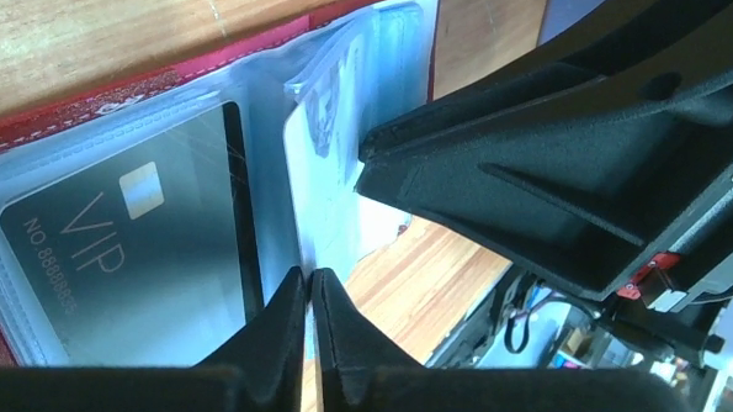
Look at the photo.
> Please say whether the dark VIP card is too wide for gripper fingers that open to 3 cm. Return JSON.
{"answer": true}
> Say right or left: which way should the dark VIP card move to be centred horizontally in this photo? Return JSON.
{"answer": "right"}
